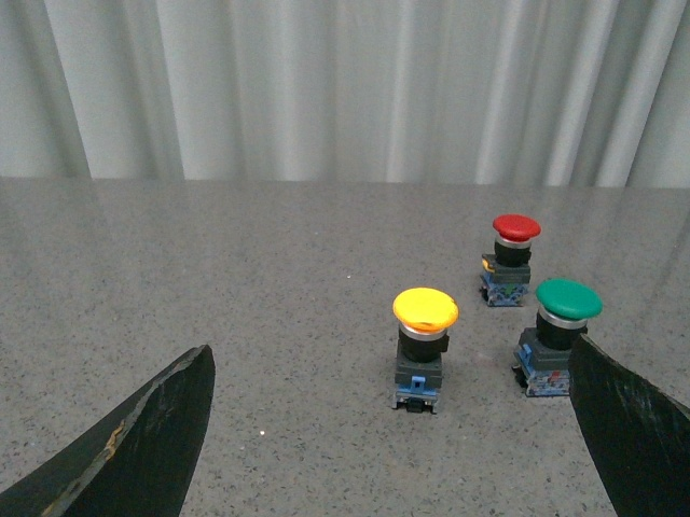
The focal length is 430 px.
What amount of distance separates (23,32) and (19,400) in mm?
567

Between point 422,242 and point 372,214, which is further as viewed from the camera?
point 372,214

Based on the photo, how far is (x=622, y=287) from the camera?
0.421 metres

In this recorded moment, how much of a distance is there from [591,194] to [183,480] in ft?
2.352

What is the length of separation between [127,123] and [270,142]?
8.56 inches

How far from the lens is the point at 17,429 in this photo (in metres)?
0.266

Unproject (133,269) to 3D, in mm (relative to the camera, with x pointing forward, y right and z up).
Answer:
(437, -216, -5)

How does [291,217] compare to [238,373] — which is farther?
[291,217]

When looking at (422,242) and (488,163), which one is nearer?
(422,242)

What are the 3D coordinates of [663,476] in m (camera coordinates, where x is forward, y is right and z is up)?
(0.073, 0.054, -0.036)

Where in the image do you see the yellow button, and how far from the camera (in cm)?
[423,345], 26.0 cm

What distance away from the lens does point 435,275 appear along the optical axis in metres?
0.434

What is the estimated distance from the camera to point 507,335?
0.354 metres

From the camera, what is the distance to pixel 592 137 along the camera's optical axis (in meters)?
0.653

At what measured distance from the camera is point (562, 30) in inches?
23.02

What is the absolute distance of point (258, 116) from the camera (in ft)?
2.116

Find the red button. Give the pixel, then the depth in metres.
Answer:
(509, 262), 0.369 metres

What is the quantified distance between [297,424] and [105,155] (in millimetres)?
584

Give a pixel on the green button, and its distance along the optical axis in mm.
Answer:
(560, 339), 274 mm

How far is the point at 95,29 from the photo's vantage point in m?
0.582
